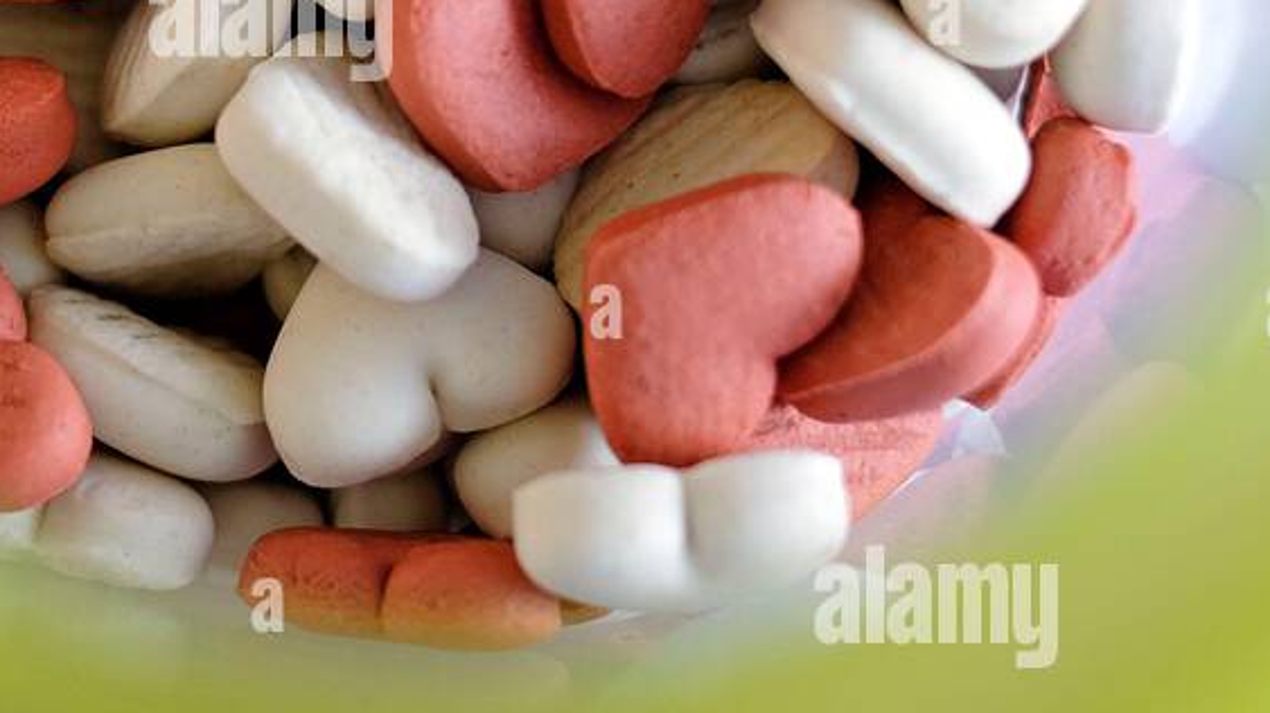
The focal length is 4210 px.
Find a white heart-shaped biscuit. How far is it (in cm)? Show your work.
Location: (682, 531)
Edges: (515, 547), (849, 513)
Apparent span = sqrt((849 - 515)**2 + (547 - 513)**2) = 336 px
Physical span ~ 1.2 cm
Distance = focal length * physical span / apparent span = 4210 * 1.2 / 336 = 15.0 cm
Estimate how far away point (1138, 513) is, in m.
0.156
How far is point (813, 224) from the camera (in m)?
0.150
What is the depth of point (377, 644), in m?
0.157
